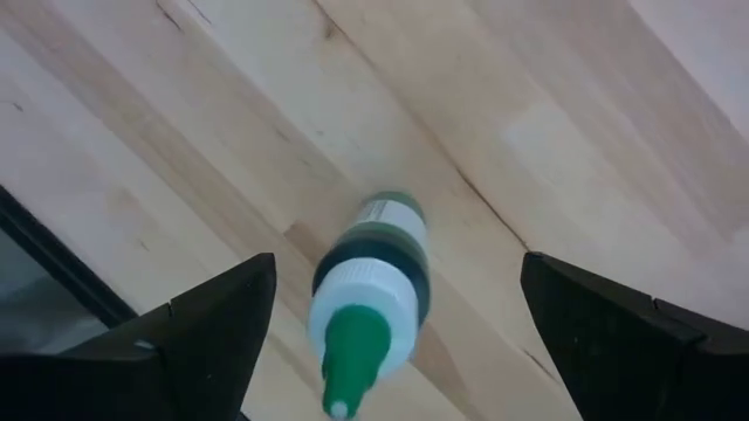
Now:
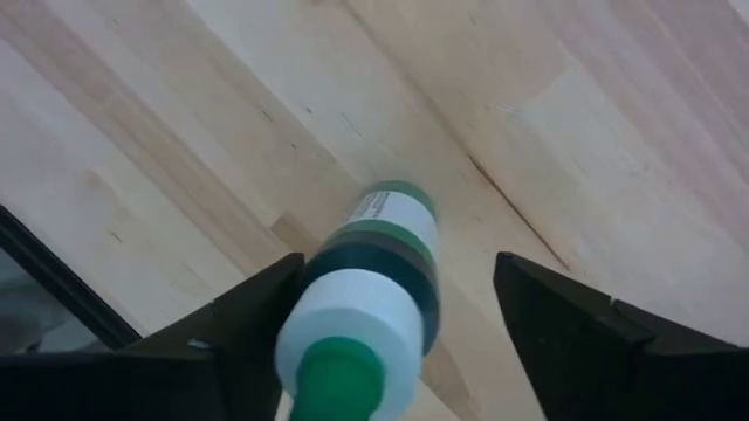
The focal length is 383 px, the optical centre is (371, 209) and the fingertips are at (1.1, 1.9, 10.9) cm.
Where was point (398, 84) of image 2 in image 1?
[395, 109]
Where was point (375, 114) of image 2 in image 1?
[375, 134]
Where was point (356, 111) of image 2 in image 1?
[359, 132]
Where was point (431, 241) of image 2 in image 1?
[423, 241]
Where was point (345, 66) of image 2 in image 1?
[350, 94]
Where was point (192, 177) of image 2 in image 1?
[214, 190]
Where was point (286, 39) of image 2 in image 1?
[300, 71]
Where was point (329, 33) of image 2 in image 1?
[336, 66]
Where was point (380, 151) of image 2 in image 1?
[380, 166]
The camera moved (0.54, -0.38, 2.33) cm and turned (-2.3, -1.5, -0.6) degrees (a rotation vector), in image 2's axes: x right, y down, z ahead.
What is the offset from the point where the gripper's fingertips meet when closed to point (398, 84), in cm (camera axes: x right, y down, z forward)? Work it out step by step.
Same point in image 1: (395, 109)
Lens distortion: small
With the camera's turn undone = (395, 109) rotated by (2.3, 1.5, 0.6) degrees = (407, 92)
Shift in x = 407 - 398 = 9 px, too small to triangulate
Estimated depth: about 14.3 cm
Right of the camera = (x - centre x) * depth / focal length = (398 - 371) * 14.3 / 383 = 1.0 cm
Down from the camera = (y - centre y) * depth / focal length = (84 - 209) * 14.3 / 383 = -4.7 cm
From the fingertips = (right, down, depth) - fingertips = (1.0, -4.7, 14.3) - (1.1, 1.9, 10.9) = (-0.1, -6.6, 3.4) cm
Would closing now pinch that exact spot? no
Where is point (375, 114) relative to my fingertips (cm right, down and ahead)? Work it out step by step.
Same point in image 1: (375, 134)
Lens distortion: small
With the camera's turn undone = (375, 134) rotated by (2.3, 1.5, 0.6) degrees = (386, 118)
Shift in x = 386 - 375 = 11 px
Pixels from centre = 386 - 371 = 15 px
Depth = (focal length * move right - pixels from centre * move ahead) / shift = (383 * 0.54 - 15 * 2.33) / 11 = (206.82 - 34.95) / 11 = 171.87 / 11 = 15.6 cm
Right of the camera = (x - centre x) * depth / focal length = (375 - 371) * 15.6 / 383 = 0.2 cm
Down from the camera = (y - centre y) * depth / focal length = (114 - 209) * 15.6 / 383 = -3.9 cm
From the fingertips = (right, down, depth) - fingertips = (0.2, -3.9, 15.6) - (1.1, 1.9, 10.9) = (-0.9, -5.8, 4.7) cm
Would closing now pinch that exact spot? no
